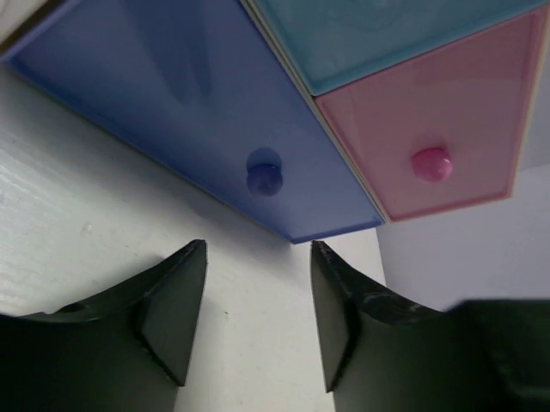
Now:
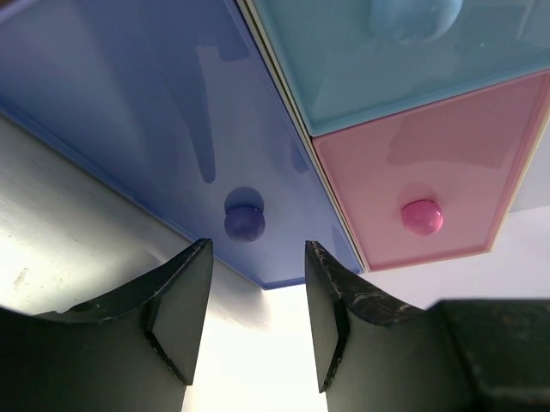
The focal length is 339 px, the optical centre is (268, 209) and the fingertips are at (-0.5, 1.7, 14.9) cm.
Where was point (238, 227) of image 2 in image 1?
[259, 185]
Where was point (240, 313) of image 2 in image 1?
[272, 265]
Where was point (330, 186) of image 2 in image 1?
[339, 142]
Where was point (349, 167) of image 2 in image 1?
[354, 122]
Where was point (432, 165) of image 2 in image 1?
[435, 114]
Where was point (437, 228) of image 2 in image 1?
[447, 175]
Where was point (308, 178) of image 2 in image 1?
[320, 134]
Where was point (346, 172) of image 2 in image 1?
[353, 128]
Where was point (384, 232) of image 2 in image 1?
[399, 182]
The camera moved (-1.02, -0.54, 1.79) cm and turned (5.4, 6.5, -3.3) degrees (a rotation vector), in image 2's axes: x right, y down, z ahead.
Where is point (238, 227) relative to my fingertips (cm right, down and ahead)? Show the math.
Match in image 1: (259, 185)
Lens distortion: small
Corrected for the turn = (259, 185) rotated by (-5.4, -6.5, 3.3) degrees = (221, 215)
Shift in x = 221 - 238 = -17 px
Pixels from centre = 221 - 268 = -47 px
Depth = (focal length * move right - pixels from centre * move ahead) / shift = (339 * (-1.02) - (-47) * 1.79) / (-17) = (-345.78 - (-84.13)) / (-17) = -261.65 / (-17) = 15.4 cm
Right of the camera = (x - centre x) * depth / focal length = (238 - 268) * 15.4 / 339 = -1.4 cm
Down from the camera = (y - centre y) * depth / focal length = (227 - 209) * 15.4 / 339 = 0.8 cm
Offset = (right, down, depth) - fingertips = (-1.4, 0.8, 15.4) - (-0.5, 1.7, 14.9) = (-0.9, -0.9, 0.5) cm
Between the fingers? maybe
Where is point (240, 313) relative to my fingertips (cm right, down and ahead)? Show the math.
Match in image 1: (272, 265)
Lens distortion: small
Corrected for the turn = (272, 265) rotated by (-5.4, -6.5, 3.3) degrees = (229, 298)
Shift in y = 298 - 313 = -15 px
Pixels from centre = 298 - 209 = 89 px
Depth = (focal length * move down - pixels from centre * move ahead) / shift = (339 * (-0.54) - 89 * 1.79) / (-15) = (-183.06 - 159.31) / (-15) = -342.37 / (-15) = 22.8 cm
Right of the camera = (x - centre x) * depth / focal length = (240 - 268) * 22.8 / 339 = -1.9 cm
Down from the camera = (y - centre y) * depth / focal length = (313 - 209) * 22.8 / 339 = 7.0 cm
Offset = (right, down, depth) - fingertips = (-1.9, 7.0, 22.8) - (-0.5, 1.7, 14.9) = (-1.4, 5.3, 7.9) cm
Between the fingers? no
